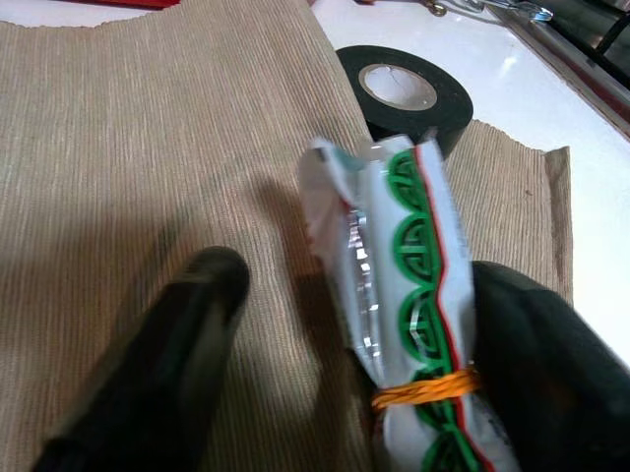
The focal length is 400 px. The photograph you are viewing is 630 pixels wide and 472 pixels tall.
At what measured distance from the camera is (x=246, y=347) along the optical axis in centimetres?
9.9

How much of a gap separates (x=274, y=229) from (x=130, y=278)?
0.139 feet

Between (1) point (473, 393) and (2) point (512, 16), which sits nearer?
(1) point (473, 393)

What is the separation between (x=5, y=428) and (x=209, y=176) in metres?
0.08

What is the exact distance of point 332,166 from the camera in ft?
0.31

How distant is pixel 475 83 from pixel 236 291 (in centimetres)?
22.6

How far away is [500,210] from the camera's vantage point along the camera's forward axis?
6.71 inches

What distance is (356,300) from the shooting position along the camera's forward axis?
0.08 meters

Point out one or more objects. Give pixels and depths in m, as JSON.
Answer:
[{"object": "green-and-white foil packet", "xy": [409, 325], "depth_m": 0.078}, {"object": "beige cloth", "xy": [129, 147], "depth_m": 0.141}]

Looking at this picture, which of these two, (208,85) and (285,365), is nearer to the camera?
(285,365)

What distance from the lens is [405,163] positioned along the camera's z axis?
3.62 inches

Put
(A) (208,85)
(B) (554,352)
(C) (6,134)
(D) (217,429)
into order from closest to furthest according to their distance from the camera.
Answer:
1. (B) (554,352)
2. (D) (217,429)
3. (C) (6,134)
4. (A) (208,85)

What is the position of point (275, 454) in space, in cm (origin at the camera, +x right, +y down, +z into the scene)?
(-1.0, 4.8, 8.6)

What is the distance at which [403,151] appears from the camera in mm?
93

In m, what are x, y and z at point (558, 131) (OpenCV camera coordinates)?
(0.139, -0.061, 0.231)

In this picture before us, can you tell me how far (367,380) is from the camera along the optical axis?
0.274 feet

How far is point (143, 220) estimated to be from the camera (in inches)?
4.75

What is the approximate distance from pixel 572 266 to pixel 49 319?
178 mm
